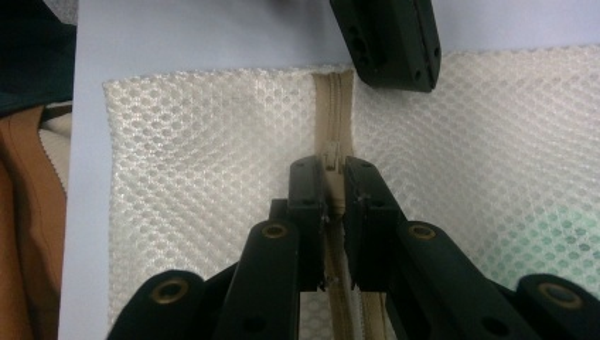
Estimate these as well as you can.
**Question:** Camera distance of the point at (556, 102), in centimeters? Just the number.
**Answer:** 11.4

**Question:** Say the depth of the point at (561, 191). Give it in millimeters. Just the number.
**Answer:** 107

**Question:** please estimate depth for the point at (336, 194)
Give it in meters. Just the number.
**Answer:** 0.095

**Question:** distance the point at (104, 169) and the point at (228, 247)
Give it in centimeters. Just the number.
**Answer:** 5.6

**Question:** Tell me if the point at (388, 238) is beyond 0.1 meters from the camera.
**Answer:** Nope.

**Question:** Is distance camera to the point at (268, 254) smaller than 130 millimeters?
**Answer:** Yep.

